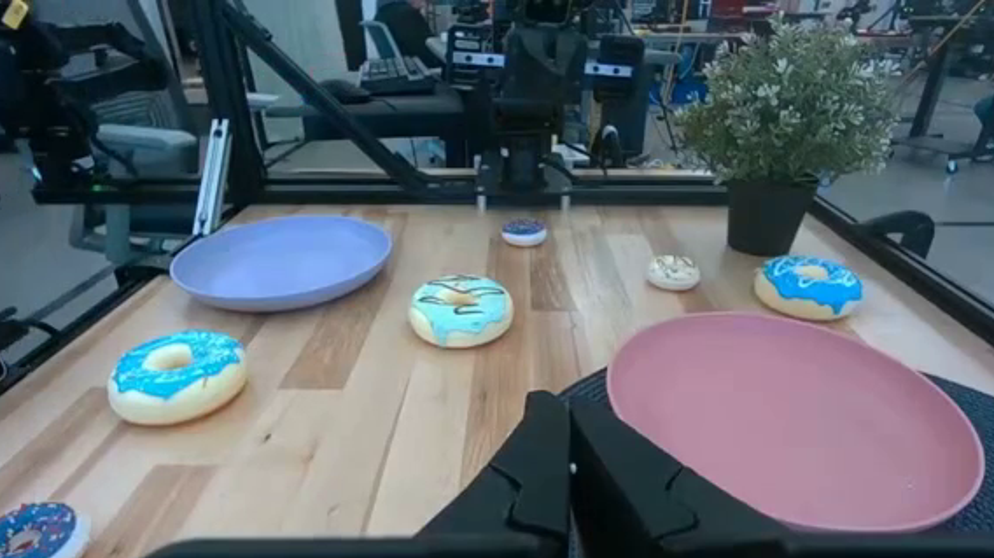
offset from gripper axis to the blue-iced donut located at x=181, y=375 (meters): left: 0.215 and down: 0.100
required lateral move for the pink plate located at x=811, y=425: right
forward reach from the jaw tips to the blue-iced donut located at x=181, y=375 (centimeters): 21.7
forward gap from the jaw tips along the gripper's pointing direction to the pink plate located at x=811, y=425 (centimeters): 19.5
